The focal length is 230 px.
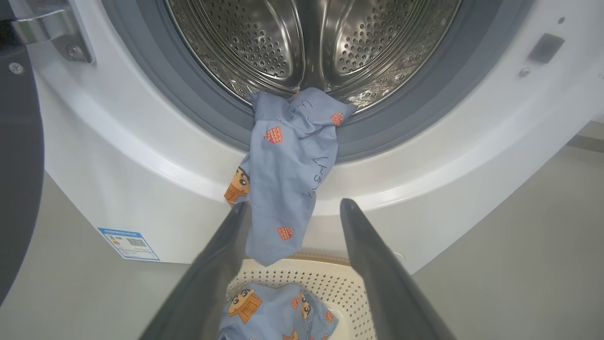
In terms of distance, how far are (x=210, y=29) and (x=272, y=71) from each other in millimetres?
151

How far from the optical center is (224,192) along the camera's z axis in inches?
11.96

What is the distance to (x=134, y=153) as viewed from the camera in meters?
0.250

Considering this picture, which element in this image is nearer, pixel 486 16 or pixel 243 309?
pixel 486 16

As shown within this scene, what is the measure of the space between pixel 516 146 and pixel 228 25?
0.529m

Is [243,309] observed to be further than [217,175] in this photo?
Yes

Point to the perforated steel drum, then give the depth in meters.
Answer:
(306, 38), 0.491 meters

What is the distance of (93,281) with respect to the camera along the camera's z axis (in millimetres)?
415

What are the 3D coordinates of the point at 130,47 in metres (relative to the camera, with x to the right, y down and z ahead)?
(-0.145, -0.113, 0.187)

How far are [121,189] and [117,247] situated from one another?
18.3 cm

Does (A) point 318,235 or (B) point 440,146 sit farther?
(A) point 318,235

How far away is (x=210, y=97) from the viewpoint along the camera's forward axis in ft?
0.815

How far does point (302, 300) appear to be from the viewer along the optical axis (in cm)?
41.0

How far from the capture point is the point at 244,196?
27.7cm

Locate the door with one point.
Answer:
(18, 165)

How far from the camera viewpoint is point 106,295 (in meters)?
0.404

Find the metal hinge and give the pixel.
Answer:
(47, 33)

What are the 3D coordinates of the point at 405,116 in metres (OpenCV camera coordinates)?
(0.109, -0.069, 0.248)

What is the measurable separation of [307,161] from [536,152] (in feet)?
0.851

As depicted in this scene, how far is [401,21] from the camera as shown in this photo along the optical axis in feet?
1.546
